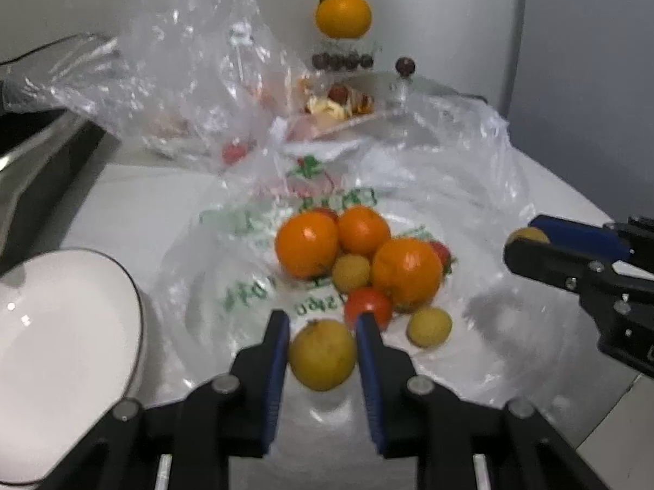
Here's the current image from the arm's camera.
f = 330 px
**Question:** Quick check: width of the orange near <305, 244>? Tell me briefly.
**Answer:** About 4.1 centimetres across.

**Question:** Okay, the yellow fruit near <323, 353> versus the orange near <305, 244>: which one's closer to the camera? Tell me briefly.
**Answer:** the yellow fruit

